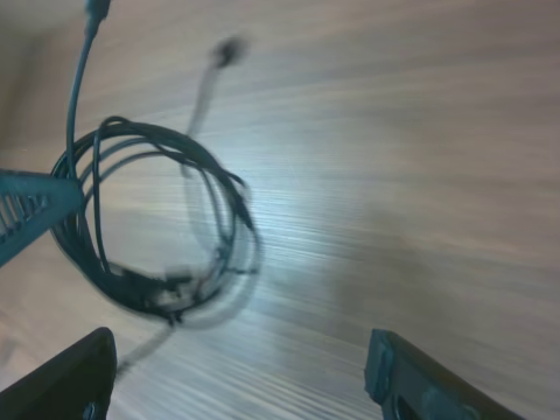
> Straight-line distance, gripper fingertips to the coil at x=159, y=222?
Around 0.380 meters
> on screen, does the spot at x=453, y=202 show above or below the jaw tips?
Above
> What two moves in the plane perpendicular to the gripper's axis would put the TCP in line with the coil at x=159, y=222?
0.109 meters to the left, 0.134 meters down
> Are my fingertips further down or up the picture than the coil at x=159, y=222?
Down
